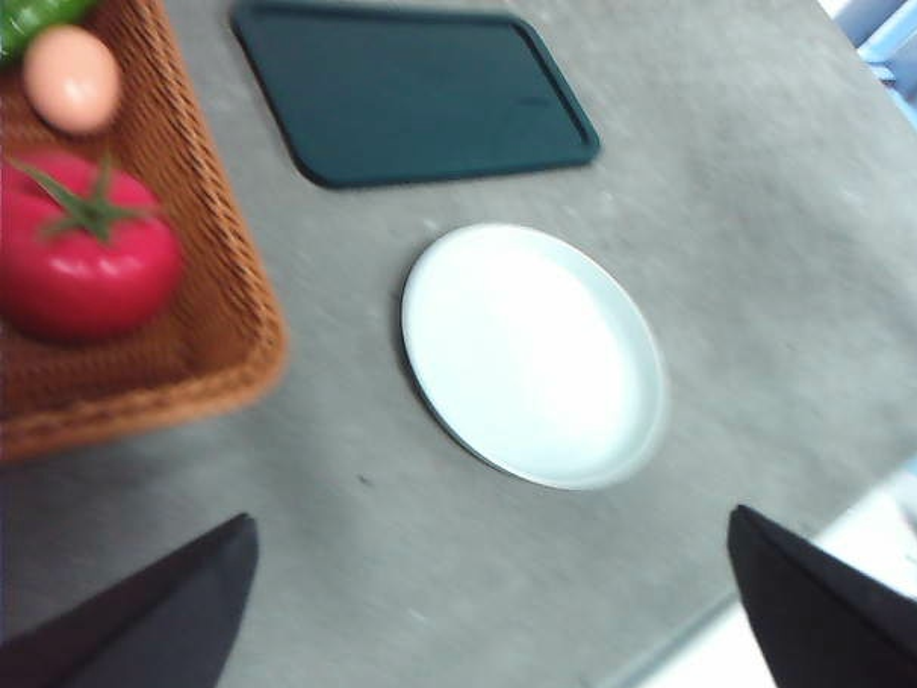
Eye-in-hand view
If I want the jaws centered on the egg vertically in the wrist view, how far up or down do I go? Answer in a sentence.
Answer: Aligning the fingers with the egg, as seen in the wrist camera, takes a vertical move of 3.4 inches up.
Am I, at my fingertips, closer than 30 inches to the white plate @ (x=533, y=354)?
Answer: Yes.
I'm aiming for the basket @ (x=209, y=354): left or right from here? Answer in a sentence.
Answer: To grasp the basket, the jaws have to slide left.
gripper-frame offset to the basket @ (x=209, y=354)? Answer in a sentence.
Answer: The TCP reaches the basket @ (x=209, y=354) after a tool-frame translation of 5.5 inches left, 1.6 inches down and 8.2 inches forward.
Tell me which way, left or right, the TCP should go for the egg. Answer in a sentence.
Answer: To grasp the egg, the jaws have to slide left.
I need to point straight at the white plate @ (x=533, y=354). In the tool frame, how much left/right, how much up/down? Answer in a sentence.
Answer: To center the white plate @ (x=533, y=354) on the tool axis, the gripper moves 0.9 inches right and 3.2 inches down.
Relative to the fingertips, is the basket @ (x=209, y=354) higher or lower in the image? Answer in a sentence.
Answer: The basket @ (x=209, y=354) is higher in the image.
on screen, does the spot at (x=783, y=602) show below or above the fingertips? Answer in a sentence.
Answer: The spot at (x=783, y=602) appears below the fingertips in the photo.
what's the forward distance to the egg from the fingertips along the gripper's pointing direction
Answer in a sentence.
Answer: The forward offset of the egg from the gripper's fingertips along the gripper's pointing direction is 10.6 inches.
